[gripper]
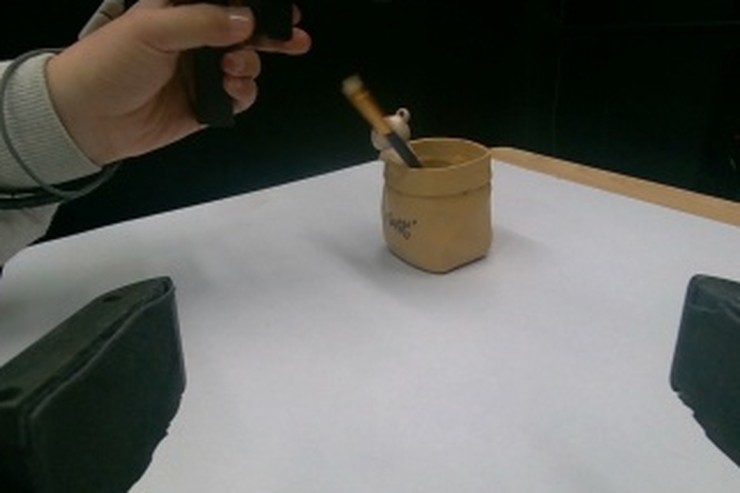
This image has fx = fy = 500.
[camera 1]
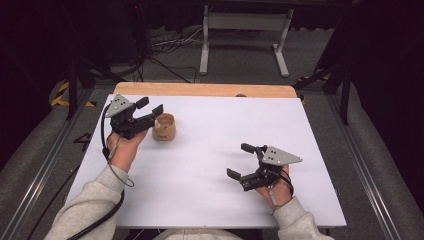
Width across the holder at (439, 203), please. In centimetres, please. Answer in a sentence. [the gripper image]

To grasp the holder at (439, 203), the gripper must open about 7.5 cm.

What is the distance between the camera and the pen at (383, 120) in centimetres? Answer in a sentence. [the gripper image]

The camera is separated from the pen at (383, 120) by 34.3 cm.

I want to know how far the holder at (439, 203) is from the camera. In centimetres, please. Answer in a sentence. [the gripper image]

The camera sees the holder at (439, 203) at a depth of 33.0 cm.

